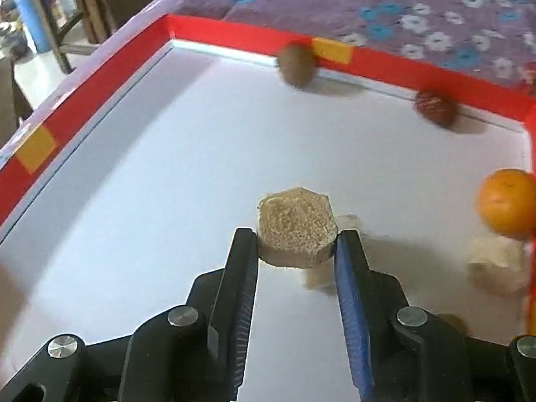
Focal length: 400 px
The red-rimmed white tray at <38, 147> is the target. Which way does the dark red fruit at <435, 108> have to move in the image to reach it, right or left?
left
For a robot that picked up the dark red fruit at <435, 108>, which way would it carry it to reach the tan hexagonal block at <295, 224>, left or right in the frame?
left
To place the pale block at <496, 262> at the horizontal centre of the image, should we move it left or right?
left
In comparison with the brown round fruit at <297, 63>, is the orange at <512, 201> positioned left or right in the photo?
right
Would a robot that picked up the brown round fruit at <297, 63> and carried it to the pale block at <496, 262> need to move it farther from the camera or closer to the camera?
closer
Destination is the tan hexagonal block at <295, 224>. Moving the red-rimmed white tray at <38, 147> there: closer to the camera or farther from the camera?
closer
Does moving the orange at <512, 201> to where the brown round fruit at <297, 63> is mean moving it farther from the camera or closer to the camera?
farther
